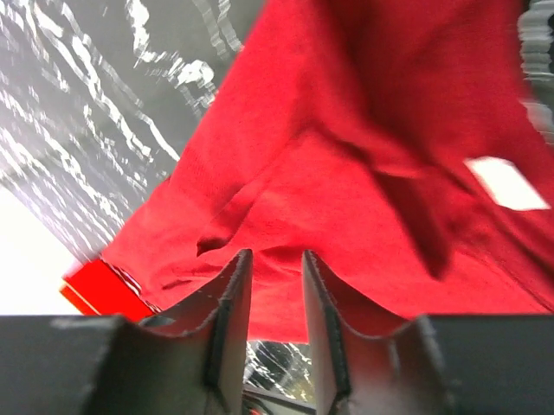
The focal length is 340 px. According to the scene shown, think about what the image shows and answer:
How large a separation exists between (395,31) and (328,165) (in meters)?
0.071

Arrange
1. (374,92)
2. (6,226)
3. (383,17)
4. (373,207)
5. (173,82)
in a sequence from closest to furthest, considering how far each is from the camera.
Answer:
1. (383,17)
2. (374,92)
3. (373,207)
4. (173,82)
5. (6,226)

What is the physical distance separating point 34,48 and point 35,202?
1.798ft

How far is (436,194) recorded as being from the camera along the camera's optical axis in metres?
0.167

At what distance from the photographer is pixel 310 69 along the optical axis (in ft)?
0.494

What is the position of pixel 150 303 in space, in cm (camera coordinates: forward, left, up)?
(70.2, 27.1, -19.3)

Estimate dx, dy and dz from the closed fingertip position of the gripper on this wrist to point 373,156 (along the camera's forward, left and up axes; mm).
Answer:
(18, -48, 46)

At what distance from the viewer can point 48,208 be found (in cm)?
71.7

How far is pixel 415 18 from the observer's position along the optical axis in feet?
0.418

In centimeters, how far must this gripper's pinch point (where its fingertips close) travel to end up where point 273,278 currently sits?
15.7

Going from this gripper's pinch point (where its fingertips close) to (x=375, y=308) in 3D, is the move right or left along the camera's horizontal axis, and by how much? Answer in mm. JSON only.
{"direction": "right", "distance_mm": 25}

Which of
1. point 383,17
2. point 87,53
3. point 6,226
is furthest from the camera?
point 6,226

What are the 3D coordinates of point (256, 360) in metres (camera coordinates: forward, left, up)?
(0.546, 0.039, -0.242)

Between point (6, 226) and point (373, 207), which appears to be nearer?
point (373, 207)

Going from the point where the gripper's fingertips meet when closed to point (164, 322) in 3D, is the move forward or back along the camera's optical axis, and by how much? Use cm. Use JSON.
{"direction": "back", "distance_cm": 7.8}

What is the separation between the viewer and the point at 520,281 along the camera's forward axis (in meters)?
0.161

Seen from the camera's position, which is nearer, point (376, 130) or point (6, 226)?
point (376, 130)

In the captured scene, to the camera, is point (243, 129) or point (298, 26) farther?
point (243, 129)

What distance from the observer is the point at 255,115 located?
18.3 centimetres

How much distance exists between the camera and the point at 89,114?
1.130 feet

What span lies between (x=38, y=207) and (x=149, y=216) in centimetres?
55.2

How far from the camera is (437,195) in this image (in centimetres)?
16.8

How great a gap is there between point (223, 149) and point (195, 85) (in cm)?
4.8

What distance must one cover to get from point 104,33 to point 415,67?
230 millimetres

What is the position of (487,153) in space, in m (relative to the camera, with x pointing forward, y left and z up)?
(0.145, -0.089, 0.025)

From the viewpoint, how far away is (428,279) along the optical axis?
20.0 cm

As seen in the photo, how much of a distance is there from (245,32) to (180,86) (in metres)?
0.078
